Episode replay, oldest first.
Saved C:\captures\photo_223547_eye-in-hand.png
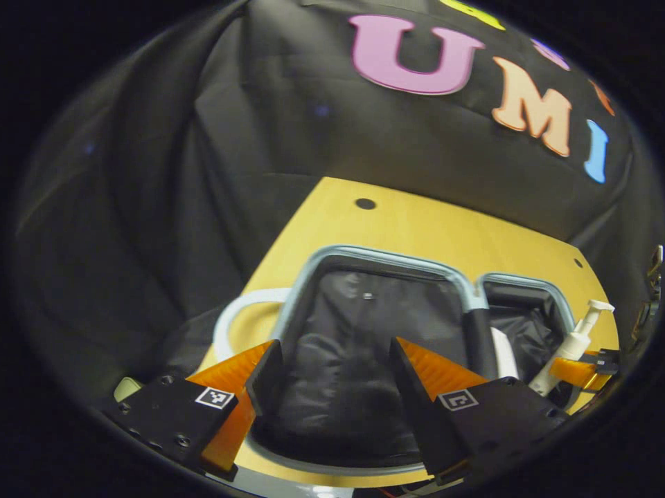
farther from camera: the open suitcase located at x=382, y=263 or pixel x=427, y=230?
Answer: Between the open suitcase located at x=382, y=263 and pixel x=427, y=230, the more distant from the lens is pixel x=427, y=230.
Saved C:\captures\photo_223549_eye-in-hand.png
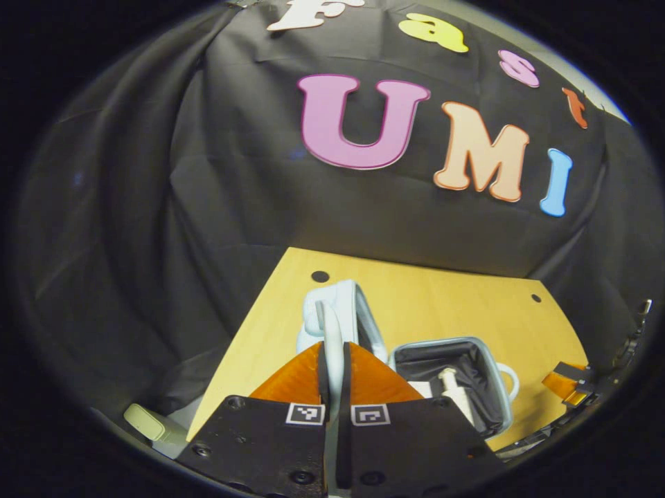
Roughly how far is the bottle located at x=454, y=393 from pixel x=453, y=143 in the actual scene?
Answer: A string stretched from the bottle located at x=454, y=393 to pixel x=453, y=143 would measure 665 mm.
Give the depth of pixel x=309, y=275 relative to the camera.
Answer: The z-distance from the camera to pixel x=309, y=275 is 637 mm.
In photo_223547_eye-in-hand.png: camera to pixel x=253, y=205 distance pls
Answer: The camera's distance to pixel x=253, y=205 comes out to 678 mm.
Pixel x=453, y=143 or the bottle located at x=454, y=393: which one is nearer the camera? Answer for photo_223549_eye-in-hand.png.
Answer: Comparing how far pixel x=453, y=143 and the bottle located at x=454, y=393 are from the camera, the nearer is the bottle located at x=454, y=393.
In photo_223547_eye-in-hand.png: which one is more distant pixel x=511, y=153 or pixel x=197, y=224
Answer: Between pixel x=511, y=153 and pixel x=197, y=224, the greater distance from the camera belongs to pixel x=197, y=224.
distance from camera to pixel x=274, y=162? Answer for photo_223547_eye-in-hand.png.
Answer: The camera sees pixel x=274, y=162 at a depth of 596 mm.
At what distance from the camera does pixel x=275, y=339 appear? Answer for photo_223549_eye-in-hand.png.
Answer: Along the camera's viewing axis, pixel x=275, y=339 is 428 mm out.
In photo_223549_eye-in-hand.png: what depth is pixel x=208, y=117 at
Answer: As far as I can tell, pixel x=208, y=117 is 469 mm from the camera.
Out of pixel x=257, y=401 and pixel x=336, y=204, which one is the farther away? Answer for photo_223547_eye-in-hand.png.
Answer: Of pixel x=257, y=401 and pixel x=336, y=204, the more distant from the viewpoint is pixel x=336, y=204.
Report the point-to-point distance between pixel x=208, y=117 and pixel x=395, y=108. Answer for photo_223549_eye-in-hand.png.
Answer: The distance from pixel x=208, y=117 to pixel x=395, y=108 is 526 mm.
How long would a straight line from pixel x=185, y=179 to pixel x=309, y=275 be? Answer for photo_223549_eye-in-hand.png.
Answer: The Euclidean distance from pixel x=185, y=179 to pixel x=309, y=275 measures 525 mm.
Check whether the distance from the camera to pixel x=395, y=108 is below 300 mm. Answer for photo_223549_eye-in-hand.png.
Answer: No.
